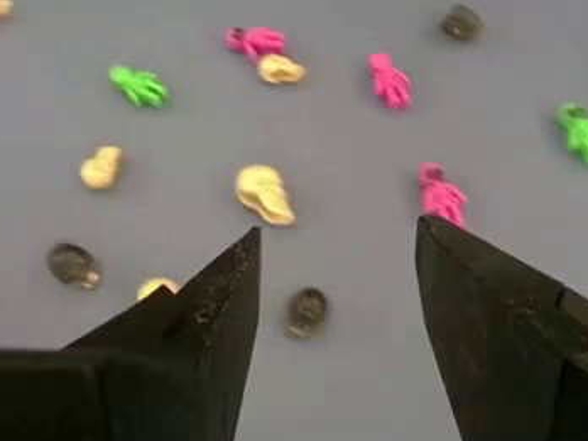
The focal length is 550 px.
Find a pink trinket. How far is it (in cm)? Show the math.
Position in the image: (445, 200)
Edge pixels: (421, 195), (463, 195)
Apparent size = 463 - 421 = 42 px
Actual size ≈ 2.0 cm
Depth = focal length · actual size / apparent size = 550 · 2.0 / 42 = 26.2 cm
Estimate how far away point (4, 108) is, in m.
0.314
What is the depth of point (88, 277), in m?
0.256
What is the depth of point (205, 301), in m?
0.070
